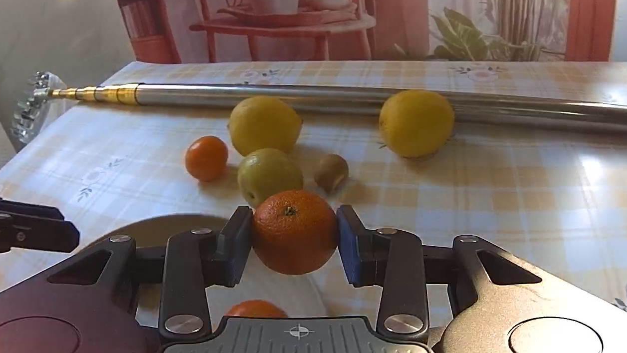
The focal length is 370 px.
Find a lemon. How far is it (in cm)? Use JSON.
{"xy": [415, 119], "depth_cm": 27.2}
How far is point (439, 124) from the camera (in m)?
0.272
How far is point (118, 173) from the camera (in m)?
0.350
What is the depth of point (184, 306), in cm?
6.1
